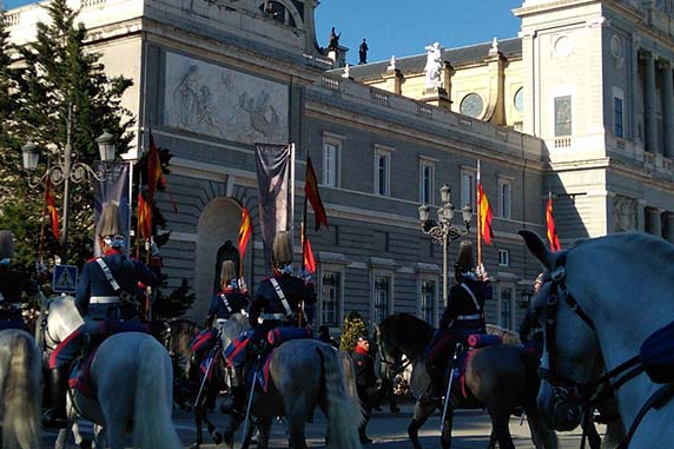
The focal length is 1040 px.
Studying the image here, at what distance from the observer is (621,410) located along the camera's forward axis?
4577mm

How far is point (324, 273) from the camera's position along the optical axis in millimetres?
40078

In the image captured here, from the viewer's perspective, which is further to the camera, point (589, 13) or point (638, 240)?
point (589, 13)

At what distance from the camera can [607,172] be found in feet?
175

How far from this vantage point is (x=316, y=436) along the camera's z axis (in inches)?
703

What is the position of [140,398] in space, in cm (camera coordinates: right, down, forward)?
(-161, 143, 871)

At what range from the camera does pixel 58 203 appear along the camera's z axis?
27.7 meters

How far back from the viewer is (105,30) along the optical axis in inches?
1262

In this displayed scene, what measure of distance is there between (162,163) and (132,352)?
15.7 meters

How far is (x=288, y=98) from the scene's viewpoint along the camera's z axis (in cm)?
3668

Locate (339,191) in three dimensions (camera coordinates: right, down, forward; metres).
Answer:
(0.12, -1.31, 41.03)

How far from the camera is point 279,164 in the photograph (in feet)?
81.3

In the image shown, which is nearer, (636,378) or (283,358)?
(636,378)

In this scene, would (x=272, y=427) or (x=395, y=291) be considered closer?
(x=272, y=427)

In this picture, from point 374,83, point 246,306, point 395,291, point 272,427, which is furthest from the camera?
point 374,83

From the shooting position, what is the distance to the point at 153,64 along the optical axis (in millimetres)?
31711

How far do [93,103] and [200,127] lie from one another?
19.7 feet

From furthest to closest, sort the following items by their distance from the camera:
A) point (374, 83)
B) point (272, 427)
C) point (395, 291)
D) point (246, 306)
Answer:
point (374, 83) > point (395, 291) > point (272, 427) > point (246, 306)

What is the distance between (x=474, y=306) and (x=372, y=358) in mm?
11810

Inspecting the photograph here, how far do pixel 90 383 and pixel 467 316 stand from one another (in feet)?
16.0

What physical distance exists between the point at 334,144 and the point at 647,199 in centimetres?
2437

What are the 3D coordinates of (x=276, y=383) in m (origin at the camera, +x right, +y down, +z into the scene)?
(-0.60, 1.57, 10.42)

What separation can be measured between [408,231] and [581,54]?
1728 centimetres
